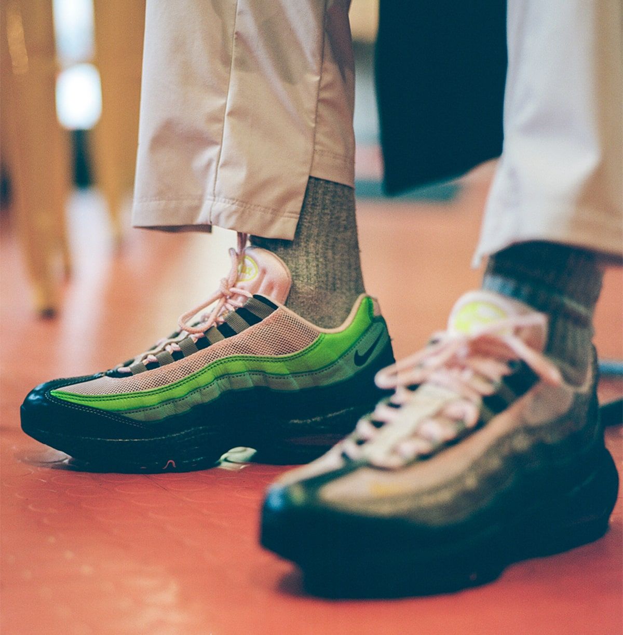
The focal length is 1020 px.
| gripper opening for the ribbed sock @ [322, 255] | 0.085 m |
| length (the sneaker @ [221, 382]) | 0.282 m |
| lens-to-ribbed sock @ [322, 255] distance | 0.808 m |
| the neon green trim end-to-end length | 0.253 m |
